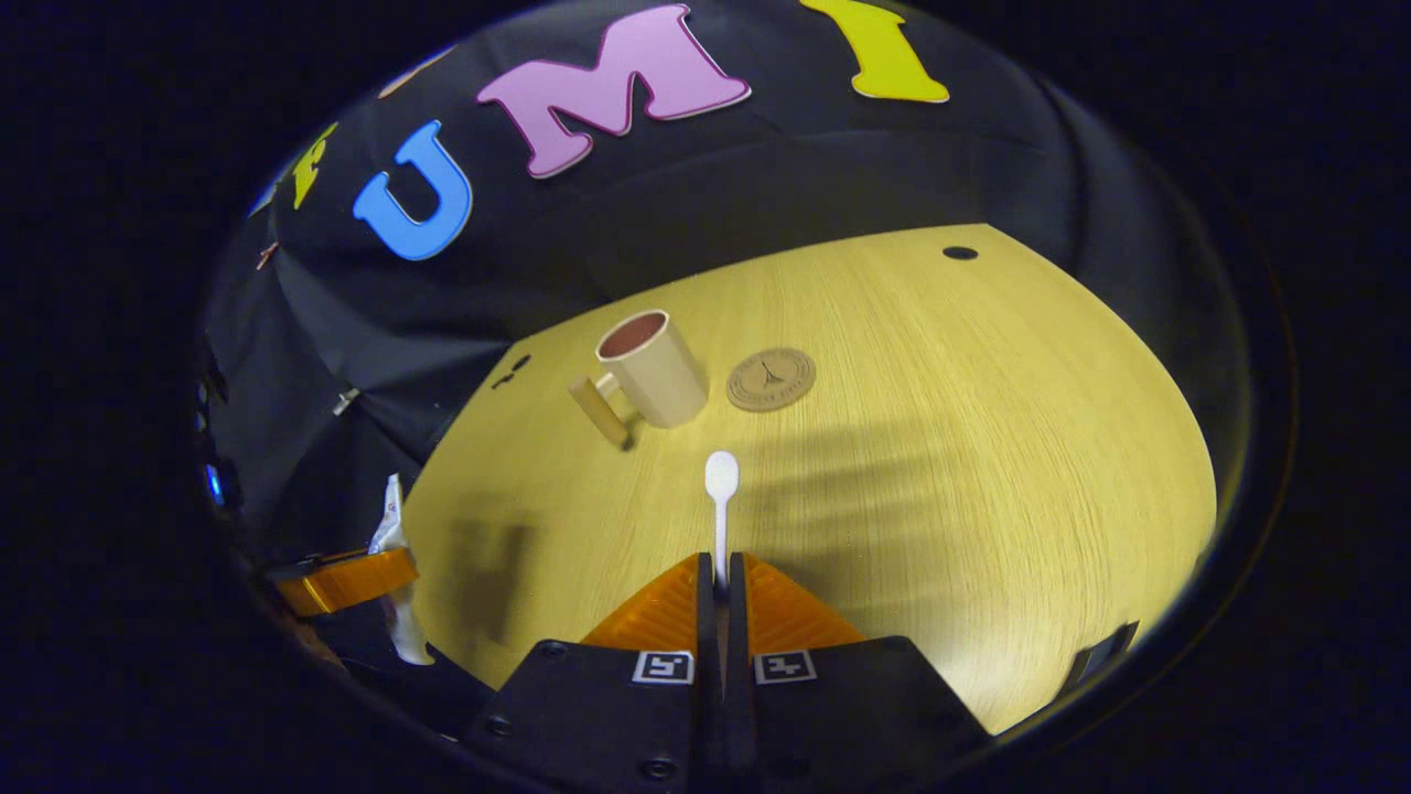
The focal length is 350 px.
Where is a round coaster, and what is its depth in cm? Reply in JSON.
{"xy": [772, 378], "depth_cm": 33.7}
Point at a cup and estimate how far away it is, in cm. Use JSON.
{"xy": [644, 354], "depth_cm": 28.7}
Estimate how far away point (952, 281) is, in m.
0.33
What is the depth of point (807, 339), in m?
0.36
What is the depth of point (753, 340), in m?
0.40
